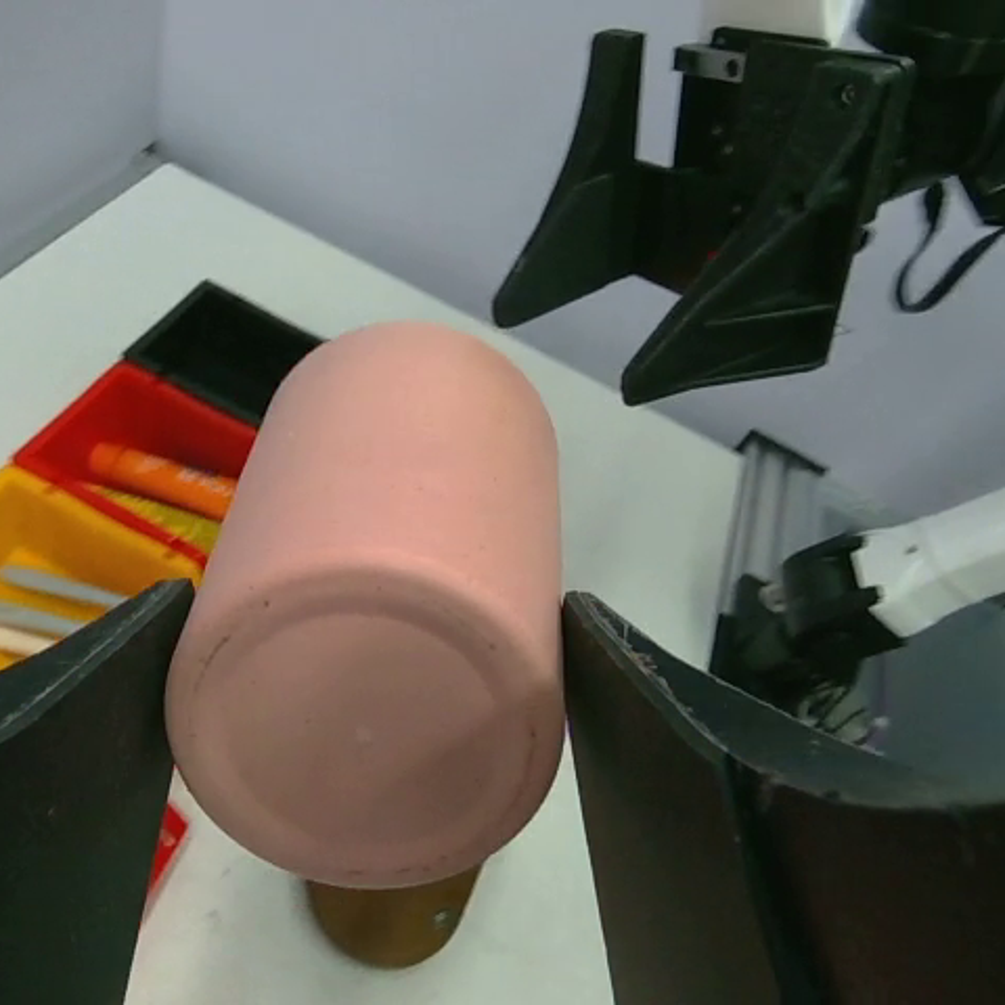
Set the gripper width for the pale pink cup at pixel (367, 702): how wide is it? Answer in meters. Reply in plain English. -> 0.055 metres
Tell me: the pale pink cup at pixel (367, 702) or the small red bin at pixel (128, 407), which is nearer the camera? Reply in plain English. -> The pale pink cup is the nearer one.
Q: distance between the small red bin at pixel (128, 407) and the pale pink cup at pixel (367, 702)? Answer in meters. Reply in plain English. -> 0.546 metres
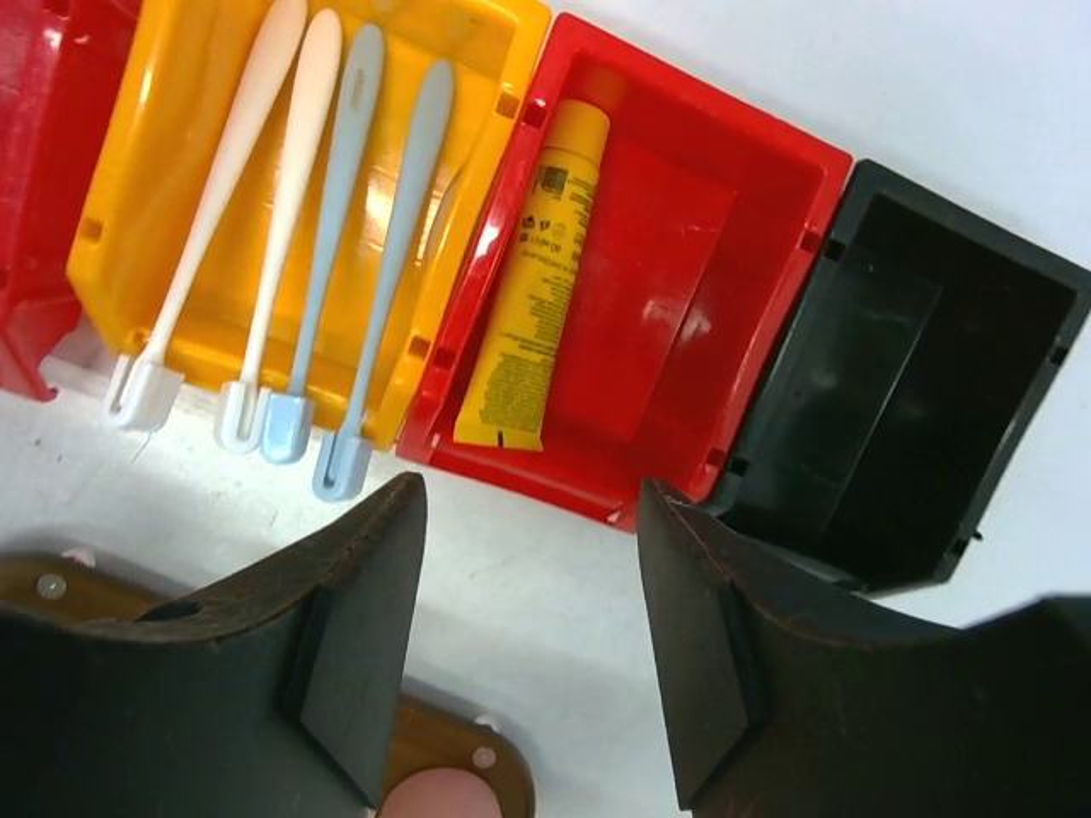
Set the gripper width for the small glossy red plastic bin at pixel (718, 195): how wide is it? Answer in meters. Reply in plain English. -> 0.118 metres
Q: distance between the small glossy red plastic bin at pixel (718, 195) and the small orange toothpaste tube at pixel (502, 413)? Answer in meters. Reply in plain English. -> 0.147 metres
